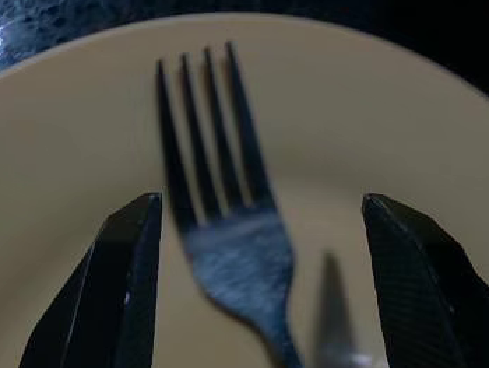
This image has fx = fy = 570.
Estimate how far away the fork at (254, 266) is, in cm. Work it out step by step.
Physical size ≈ 2.2 cm
Endpoints: (199, 283), (293, 256)
Size in the image = √((293 − 199)² + (283 − 256)²) = 98 px
Distance from the camera = focal length × physical size ÷ size in the image = 570 × 2.2 ÷ 98 = 12.8 cm
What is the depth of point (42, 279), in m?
0.113
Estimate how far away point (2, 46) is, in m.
0.140
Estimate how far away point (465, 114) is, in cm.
13.2
